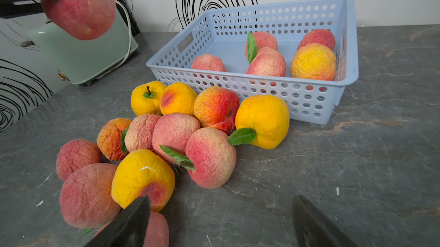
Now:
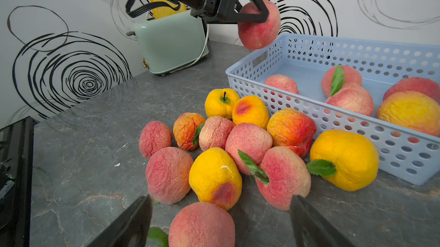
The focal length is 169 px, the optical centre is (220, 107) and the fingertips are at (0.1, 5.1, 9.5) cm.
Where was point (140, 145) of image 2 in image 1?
[58, 174]
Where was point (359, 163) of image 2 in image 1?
[270, 122]
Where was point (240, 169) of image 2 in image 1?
[170, 162]
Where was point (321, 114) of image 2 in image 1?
[239, 84]
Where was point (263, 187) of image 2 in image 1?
[192, 174]
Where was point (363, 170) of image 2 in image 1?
[273, 128]
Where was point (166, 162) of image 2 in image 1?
[77, 185]
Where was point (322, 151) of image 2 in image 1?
[241, 120]
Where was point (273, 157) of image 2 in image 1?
[192, 142]
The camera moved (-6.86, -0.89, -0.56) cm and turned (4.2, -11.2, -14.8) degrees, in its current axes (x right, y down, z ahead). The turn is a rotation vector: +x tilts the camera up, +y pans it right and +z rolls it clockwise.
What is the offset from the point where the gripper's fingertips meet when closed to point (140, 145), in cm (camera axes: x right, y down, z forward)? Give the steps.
Match in image 1: (58, 174)
Lens distortion: small
Corrected for the turn = (58, 174) rotated by (-4.2, 11.2, 14.8) degrees = (98, 143)
Disparity in x = 98 - 140 = -42 px
Pixels from centre = 98 - 220 = -122 px
Depth = (focal length * move right - pixels from centre * move ahead) / disparity = (169 * (-6.86) - (-122) * (-0.56)) / (-42) = (-1159.34 - 68.32) / (-42) = -1227.66 / (-42) = 29.2 cm
Right of the camera ~ -13.8 cm
Down from the camera ~ 6.3 cm
From the fingertips = (right, down, depth) - fingertips = (-13.8, 6.3, 29.2) - (0.1, 5.1, 9.5) = (-13.9, 1.2, 19.7) cm
If I closed now, would that point be between the fingertips? no
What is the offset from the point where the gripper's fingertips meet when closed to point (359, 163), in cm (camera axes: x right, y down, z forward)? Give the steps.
Match in image 1: (270, 122)
Lens distortion: small
Corrected for the turn = (270, 122) rotated by (-4.2, 11.2, 14.8) degrees = (301, 154)
Disparity in x = 301 - 359 = -58 px
Pixels from centre = 301 - 220 = 81 px
Depth = (focal length * move right - pixels from centre * move ahead) / disparity = (169 * (-6.86) - 81 * (-0.56)) / (-58) = (-1159.34 - (-45.36)) / (-58) = -1113.98 / (-58) = 19.2 cm
Right of the camera ~ 15.9 cm
Down from the camera ~ 6.0 cm
From the fingertips = (right, down, depth) - fingertips = (15.9, 6.0, 19.2) - (0.1, 5.1, 9.5) = (15.8, 0.9, 9.7) cm
If I closed now, would that point be between the fingertips? no
